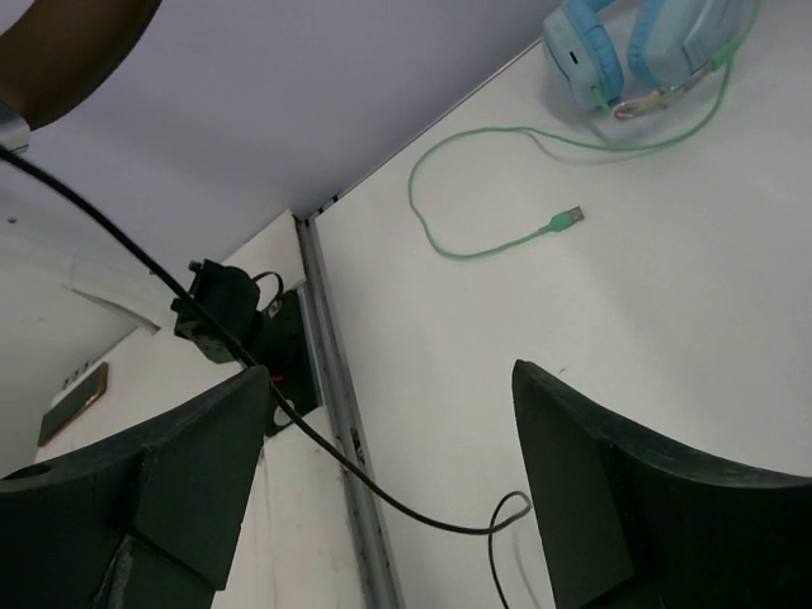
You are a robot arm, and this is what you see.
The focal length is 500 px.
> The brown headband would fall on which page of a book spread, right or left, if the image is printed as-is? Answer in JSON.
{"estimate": "left"}
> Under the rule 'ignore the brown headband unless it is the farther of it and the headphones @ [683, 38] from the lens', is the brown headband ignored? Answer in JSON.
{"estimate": "yes"}
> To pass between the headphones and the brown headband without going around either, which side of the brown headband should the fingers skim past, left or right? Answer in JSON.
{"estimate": "right"}
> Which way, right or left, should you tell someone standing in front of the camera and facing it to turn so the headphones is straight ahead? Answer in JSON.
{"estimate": "left"}
